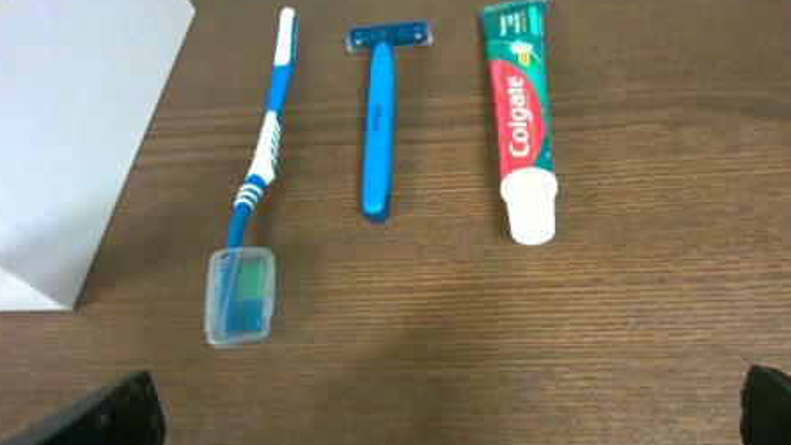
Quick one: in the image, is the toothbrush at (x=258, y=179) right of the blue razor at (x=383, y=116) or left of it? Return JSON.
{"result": "left"}

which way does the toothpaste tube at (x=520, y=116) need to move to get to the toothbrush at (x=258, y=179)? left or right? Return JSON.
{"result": "left"}

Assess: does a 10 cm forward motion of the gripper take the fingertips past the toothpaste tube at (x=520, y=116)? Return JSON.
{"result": false}

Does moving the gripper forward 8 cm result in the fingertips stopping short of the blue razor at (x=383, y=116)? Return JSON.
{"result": true}

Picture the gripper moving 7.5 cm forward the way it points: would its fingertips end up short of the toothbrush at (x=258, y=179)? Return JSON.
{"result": true}

